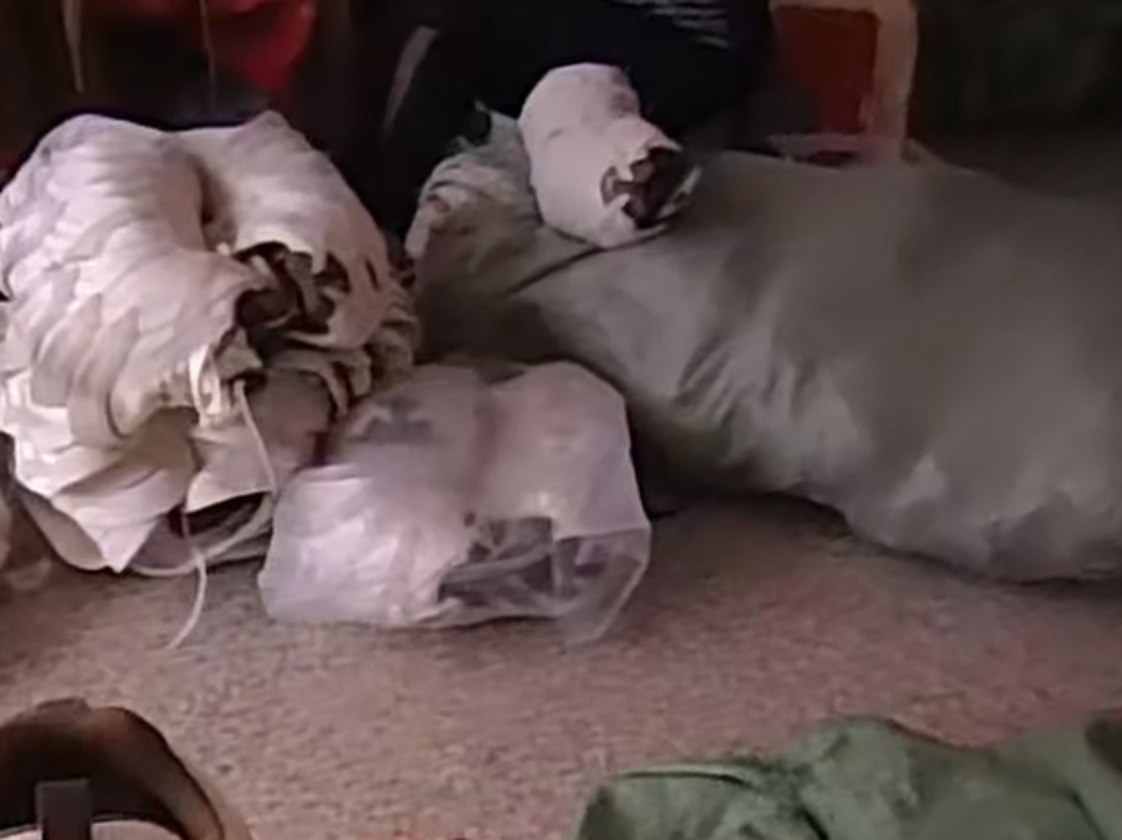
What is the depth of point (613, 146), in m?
1.51
